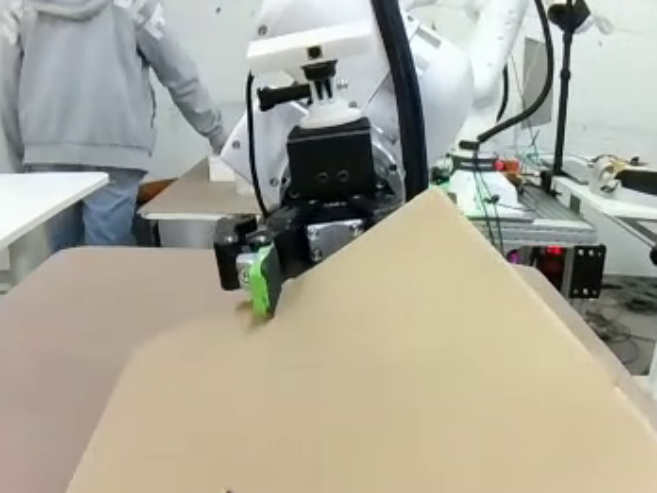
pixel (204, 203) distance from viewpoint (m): 1.745
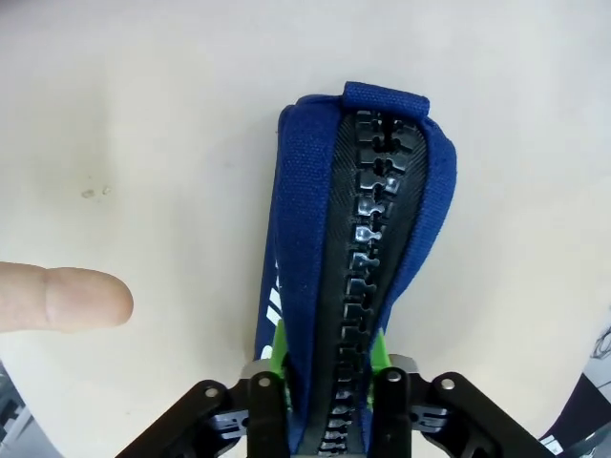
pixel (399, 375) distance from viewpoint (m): 0.106
